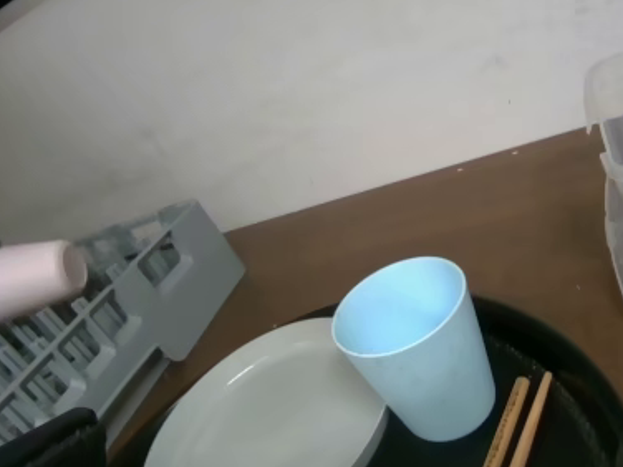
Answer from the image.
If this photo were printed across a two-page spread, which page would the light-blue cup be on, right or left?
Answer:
right
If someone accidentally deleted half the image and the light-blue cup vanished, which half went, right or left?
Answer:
right
